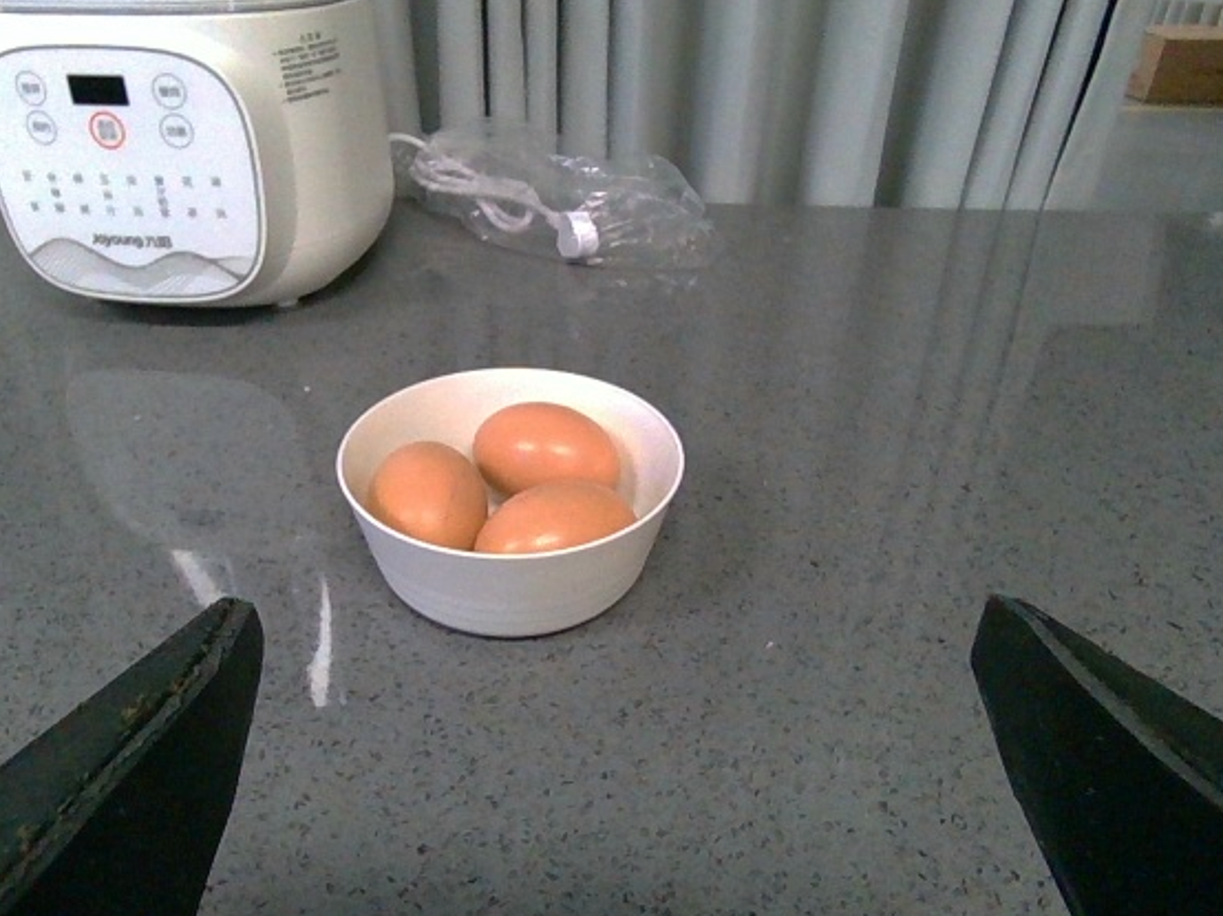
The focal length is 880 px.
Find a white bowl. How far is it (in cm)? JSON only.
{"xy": [544, 592], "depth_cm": 26.9}
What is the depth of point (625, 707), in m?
0.27
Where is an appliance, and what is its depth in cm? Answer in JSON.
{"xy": [182, 104], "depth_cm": 43.1}
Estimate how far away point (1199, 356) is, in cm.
47.8
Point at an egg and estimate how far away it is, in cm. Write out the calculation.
Pixel: (427, 493)
Edges: (380, 466), (484, 518)
Size in pixels = sqrt((484 - 380)**2 + (518 - 466)**2) = 116 px
Actual size ~ 4.2 cm
Depth = focal length * actual size / size in pixels = 880 * 4.2 / 116 = 31.9 cm
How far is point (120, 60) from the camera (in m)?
0.42
